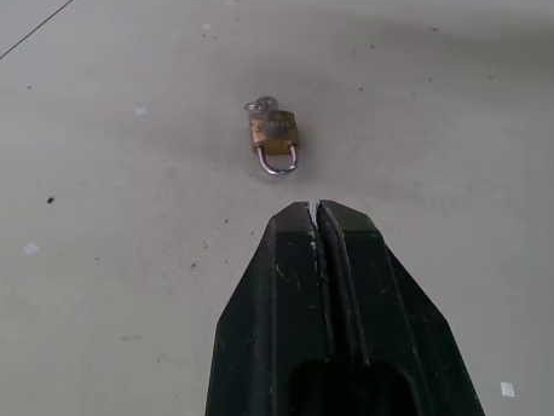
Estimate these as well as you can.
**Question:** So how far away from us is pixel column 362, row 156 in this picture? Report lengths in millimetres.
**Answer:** Roughly 239 millimetres

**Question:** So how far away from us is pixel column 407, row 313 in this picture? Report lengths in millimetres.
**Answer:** Roughly 67 millimetres

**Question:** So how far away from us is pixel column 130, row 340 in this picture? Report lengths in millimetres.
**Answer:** Roughly 173 millimetres

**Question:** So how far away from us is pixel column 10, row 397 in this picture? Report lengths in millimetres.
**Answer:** Roughly 157 millimetres

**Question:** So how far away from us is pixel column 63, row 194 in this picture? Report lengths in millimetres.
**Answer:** Roughly 212 millimetres

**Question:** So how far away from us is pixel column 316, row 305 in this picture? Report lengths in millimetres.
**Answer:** Roughly 67 millimetres

